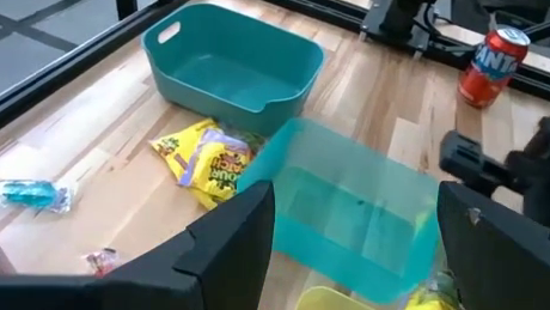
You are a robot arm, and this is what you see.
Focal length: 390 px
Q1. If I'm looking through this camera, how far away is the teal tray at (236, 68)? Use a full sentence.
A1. The camera is separated from the teal tray at (236, 68) by 22.3 in.

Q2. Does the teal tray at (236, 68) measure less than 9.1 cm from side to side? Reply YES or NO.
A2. NO.

